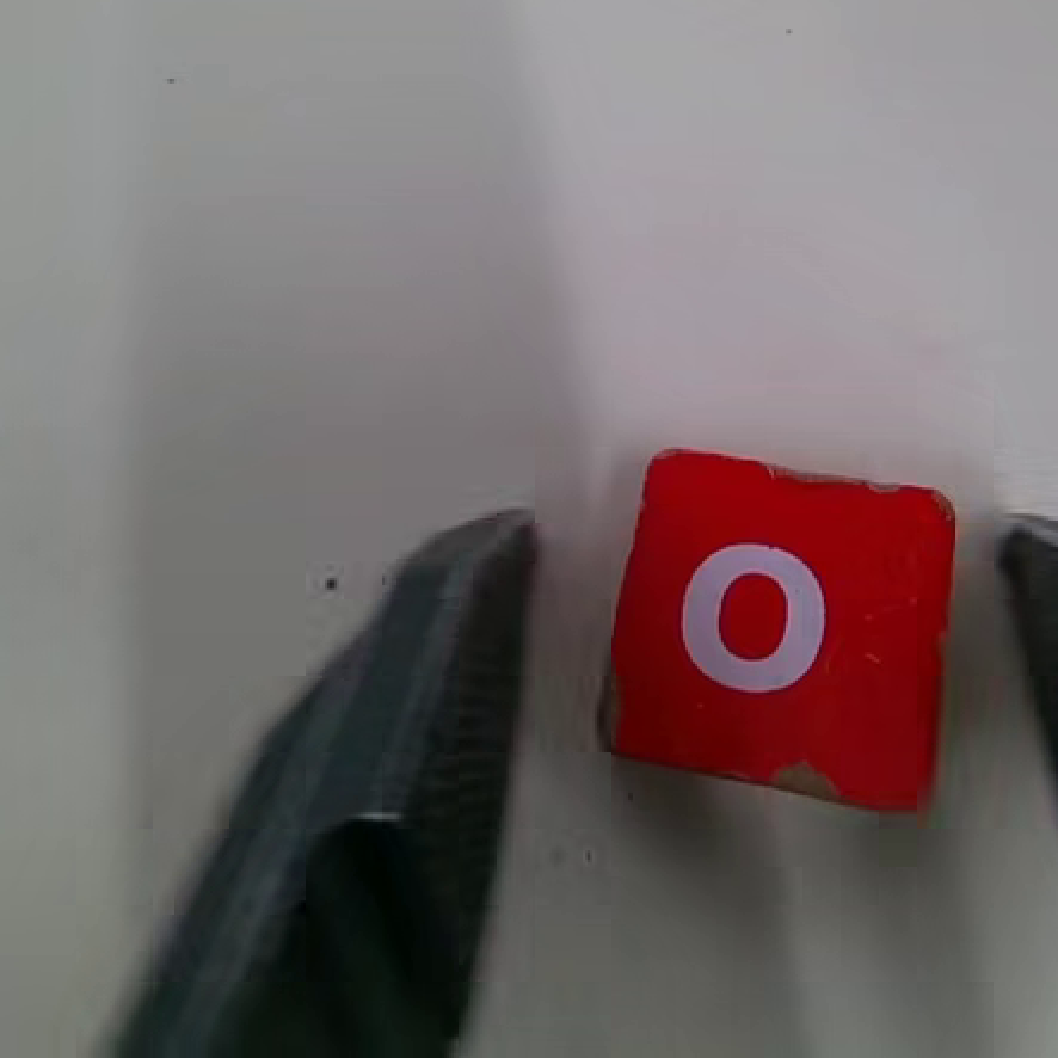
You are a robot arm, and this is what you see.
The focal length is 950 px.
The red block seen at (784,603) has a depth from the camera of 92 millimetres.
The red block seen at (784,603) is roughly 31 millimetres across.
